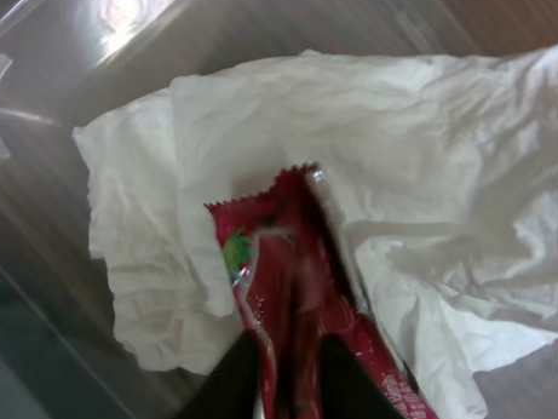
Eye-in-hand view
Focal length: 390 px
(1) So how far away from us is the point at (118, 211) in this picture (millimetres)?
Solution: Around 136mm.
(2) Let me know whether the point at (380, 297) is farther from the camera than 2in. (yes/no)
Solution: yes
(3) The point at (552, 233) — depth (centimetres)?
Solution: Roughly 8.9cm from the viewpoint.
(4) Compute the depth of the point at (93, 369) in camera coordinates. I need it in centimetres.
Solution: The point at (93, 369) sits about 16.0cm away.
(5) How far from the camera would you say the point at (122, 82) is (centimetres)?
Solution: Depth: 15.5cm.
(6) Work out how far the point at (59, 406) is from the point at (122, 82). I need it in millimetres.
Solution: Looks like 133mm.
